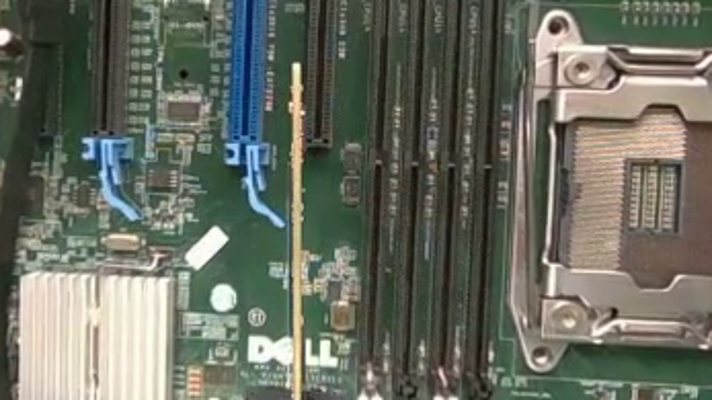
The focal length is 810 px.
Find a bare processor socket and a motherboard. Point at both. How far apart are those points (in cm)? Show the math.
Bare processor socket: pixel (659, 204), depth: about 22.7 cm
Motherboard: pixel (198, 76), depth: about 23.9 cm
Offset across the image: about 13.6 cm
Depth offset = 23.9 - 22.7 = 1.2 cm
Distance = sqrt(offset across the image^2 + depth offset^2) = sqrt(13.6^2 + 1.2^2) = 13.7 cm
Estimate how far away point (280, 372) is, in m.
0.239
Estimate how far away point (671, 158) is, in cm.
22.6
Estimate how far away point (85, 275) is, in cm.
23.8
